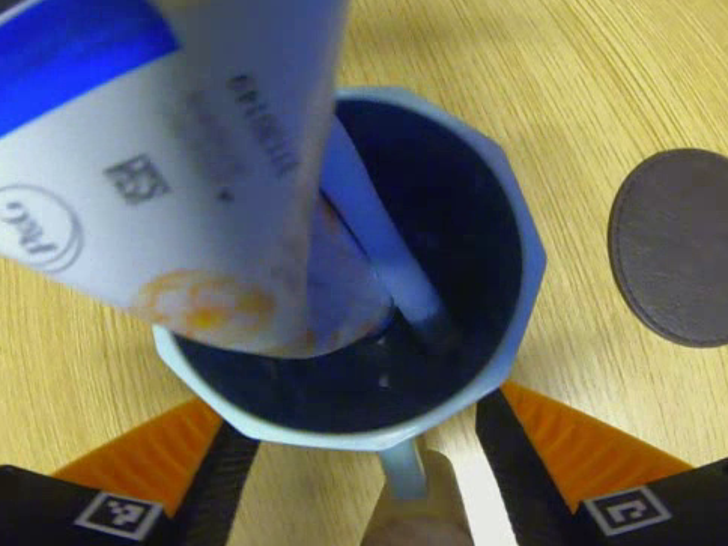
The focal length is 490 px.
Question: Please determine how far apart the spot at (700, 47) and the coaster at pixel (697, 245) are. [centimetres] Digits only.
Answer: 14.6

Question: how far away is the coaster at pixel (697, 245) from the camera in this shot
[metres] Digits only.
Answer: 0.198

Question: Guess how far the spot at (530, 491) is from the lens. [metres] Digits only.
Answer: 0.094

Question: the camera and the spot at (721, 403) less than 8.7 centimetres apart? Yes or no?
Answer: No

